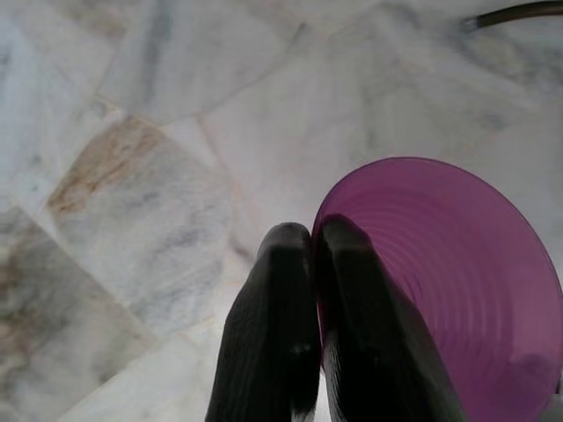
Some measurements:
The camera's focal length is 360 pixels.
Point (49, 84) sits deeper in the scene than the purple plastic cup near (457, 291), by 0.701 m.
The segment joining point (450, 188) and the purple plastic cup near (457, 291) has a length of 0.036 m.
The depth at point (185, 34) is 0.788 m.
Checking point (450, 188) against point (126, 377), the farther from the camera turns out to be point (126, 377).
Of point (533, 294) and point (336, 51), the shallower in depth is point (533, 294).
